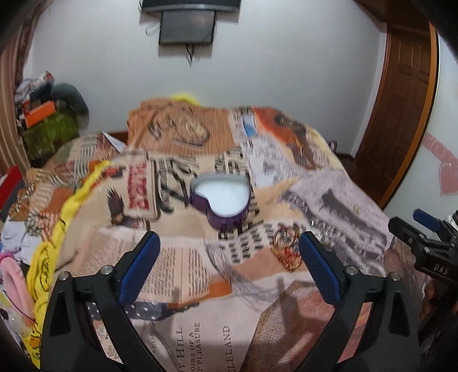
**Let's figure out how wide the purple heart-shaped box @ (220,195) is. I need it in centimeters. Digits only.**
9.3

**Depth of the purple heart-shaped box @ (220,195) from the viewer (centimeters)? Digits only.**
28.2

